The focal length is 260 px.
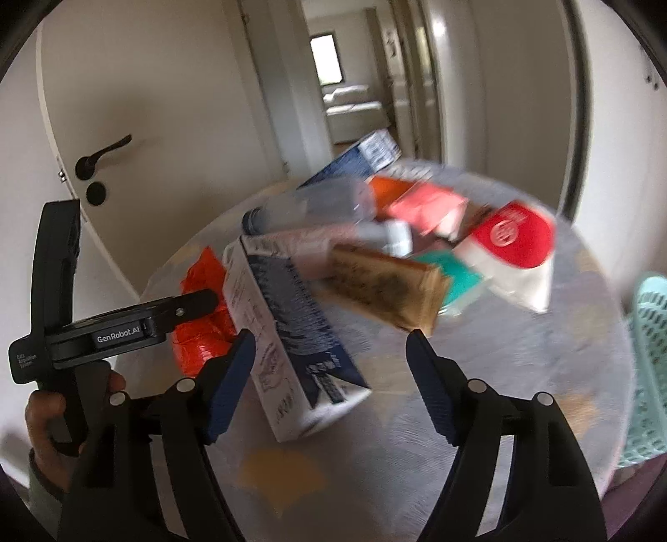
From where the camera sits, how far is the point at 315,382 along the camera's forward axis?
4.38 inches

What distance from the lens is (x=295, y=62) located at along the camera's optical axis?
1654mm

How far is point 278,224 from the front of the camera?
258mm

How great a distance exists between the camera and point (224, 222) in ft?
1.289

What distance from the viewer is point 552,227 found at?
0.480ft

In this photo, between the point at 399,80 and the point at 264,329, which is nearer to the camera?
the point at 264,329

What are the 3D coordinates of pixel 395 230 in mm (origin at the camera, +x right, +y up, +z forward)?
(52, 34, 212)

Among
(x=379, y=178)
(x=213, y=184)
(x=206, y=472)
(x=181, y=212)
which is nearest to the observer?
(x=206, y=472)

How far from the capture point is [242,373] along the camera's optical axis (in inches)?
3.68

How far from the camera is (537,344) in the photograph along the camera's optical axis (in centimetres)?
14.2

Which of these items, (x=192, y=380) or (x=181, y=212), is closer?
(x=192, y=380)

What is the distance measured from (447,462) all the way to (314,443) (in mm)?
82

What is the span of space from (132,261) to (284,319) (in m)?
0.577

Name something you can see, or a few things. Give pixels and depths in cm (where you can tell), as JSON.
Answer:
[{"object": "black handle", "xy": [86, 167]}, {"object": "mint plastic basket", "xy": [650, 375]}, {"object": "brown box", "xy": [383, 288], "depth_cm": 16.4}]

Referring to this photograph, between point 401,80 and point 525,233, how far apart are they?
277.3 centimetres

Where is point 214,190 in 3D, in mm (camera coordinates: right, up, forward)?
(-392, 265, 754)

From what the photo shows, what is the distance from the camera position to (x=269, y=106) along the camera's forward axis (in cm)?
193.2

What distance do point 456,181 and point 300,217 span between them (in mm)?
236
